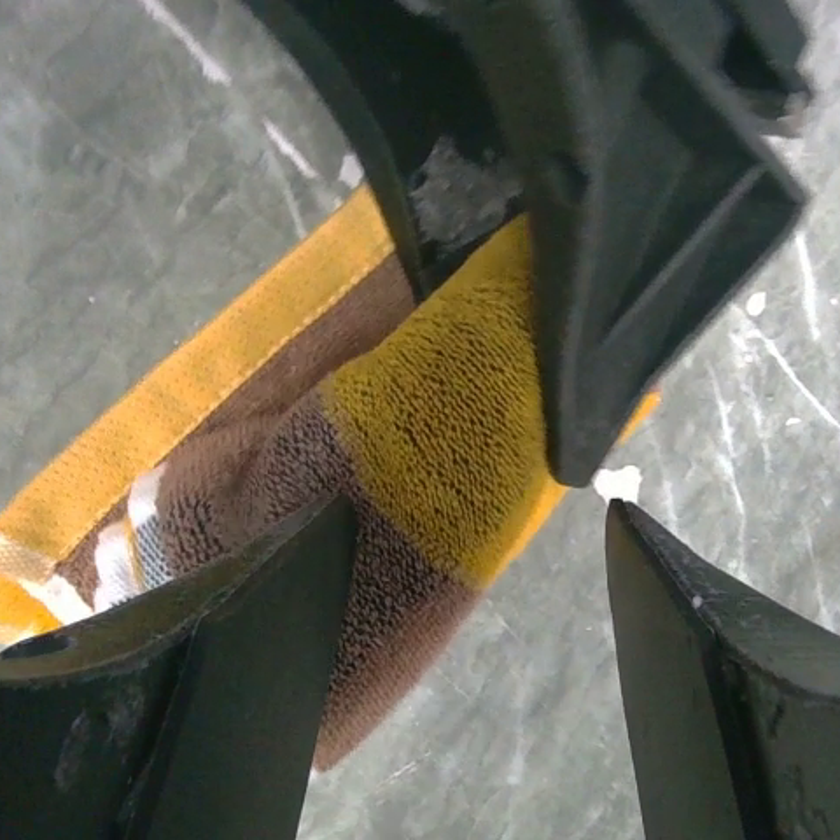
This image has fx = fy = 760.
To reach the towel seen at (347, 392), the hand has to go left.
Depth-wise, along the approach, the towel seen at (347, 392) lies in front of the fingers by 0.020m.
